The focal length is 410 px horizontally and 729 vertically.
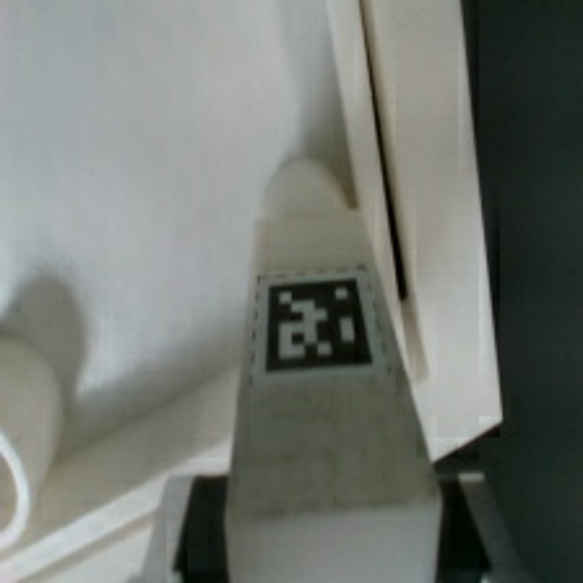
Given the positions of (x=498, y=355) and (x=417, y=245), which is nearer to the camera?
(x=417, y=245)

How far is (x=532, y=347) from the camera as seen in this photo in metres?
0.158

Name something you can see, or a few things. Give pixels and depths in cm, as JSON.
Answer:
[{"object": "panel", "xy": [131, 209], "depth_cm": 13.9}, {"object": "leg", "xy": [324, 365], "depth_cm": 7.6}]

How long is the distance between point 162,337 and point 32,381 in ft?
0.148

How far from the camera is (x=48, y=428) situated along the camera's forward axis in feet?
0.476

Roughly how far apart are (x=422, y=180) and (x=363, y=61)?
0.025 m

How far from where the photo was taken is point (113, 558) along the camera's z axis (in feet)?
0.484

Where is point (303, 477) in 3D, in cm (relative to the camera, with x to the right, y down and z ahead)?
(0.1, 1.6, 6.2)

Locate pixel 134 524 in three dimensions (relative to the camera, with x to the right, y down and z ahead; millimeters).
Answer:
(-56, 47, 144)

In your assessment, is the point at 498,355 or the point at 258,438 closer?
the point at 258,438

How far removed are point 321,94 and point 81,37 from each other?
7.3 cm

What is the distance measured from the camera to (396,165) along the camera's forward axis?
0.109 metres

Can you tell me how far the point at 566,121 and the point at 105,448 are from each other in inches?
6.94

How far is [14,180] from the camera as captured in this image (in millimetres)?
136

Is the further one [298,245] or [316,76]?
[316,76]

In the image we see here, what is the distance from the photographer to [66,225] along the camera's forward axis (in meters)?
0.140

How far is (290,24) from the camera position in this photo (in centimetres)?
12.4

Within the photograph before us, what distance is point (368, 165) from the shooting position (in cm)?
11.0
